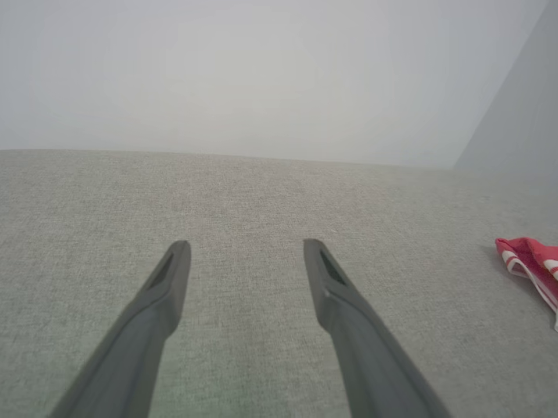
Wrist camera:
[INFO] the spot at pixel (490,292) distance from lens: 233mm
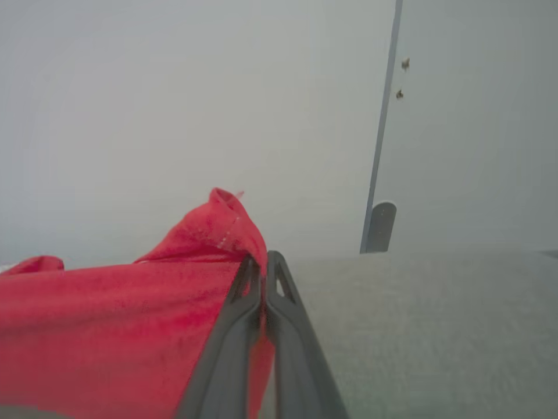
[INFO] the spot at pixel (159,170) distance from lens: 367mm
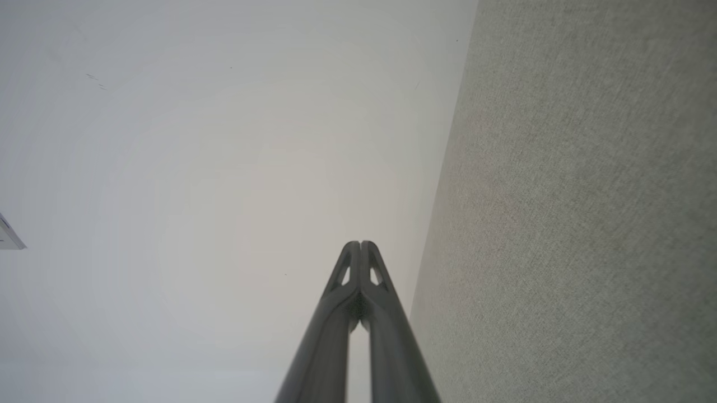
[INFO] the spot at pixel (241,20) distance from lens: 459mm
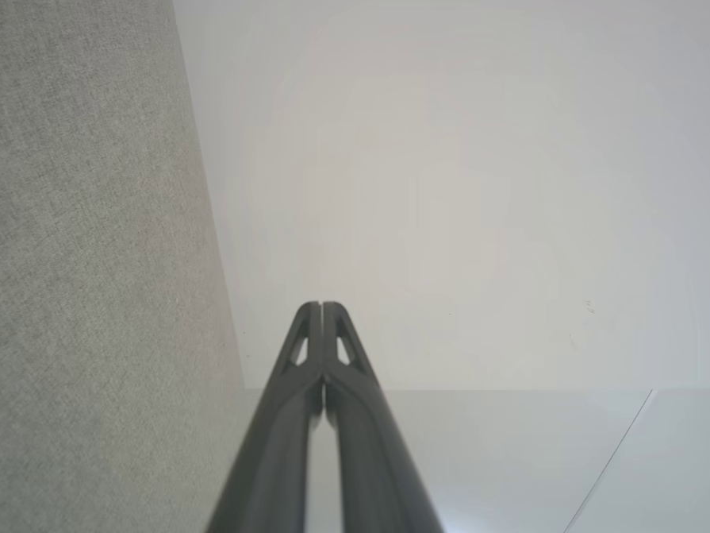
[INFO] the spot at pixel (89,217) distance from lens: 193mm
